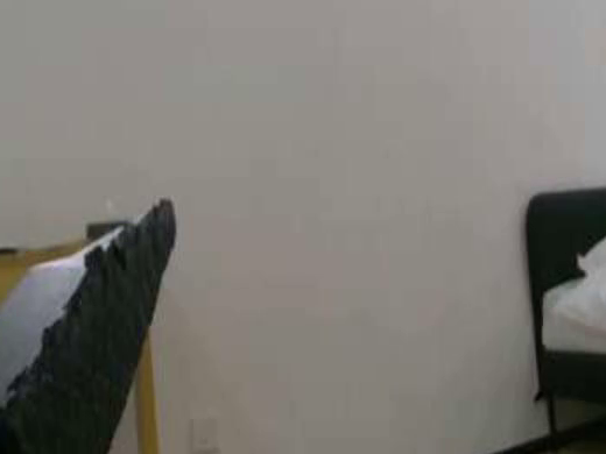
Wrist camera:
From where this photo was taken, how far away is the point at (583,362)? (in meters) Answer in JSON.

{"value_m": 2.009}

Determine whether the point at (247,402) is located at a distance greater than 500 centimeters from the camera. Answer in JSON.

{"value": false}

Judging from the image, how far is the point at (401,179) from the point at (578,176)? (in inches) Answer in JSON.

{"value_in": 34.3}

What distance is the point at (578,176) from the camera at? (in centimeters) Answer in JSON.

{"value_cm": 235.8}

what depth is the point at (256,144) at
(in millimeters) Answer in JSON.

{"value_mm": 1932}

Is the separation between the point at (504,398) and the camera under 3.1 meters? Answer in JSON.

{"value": true}

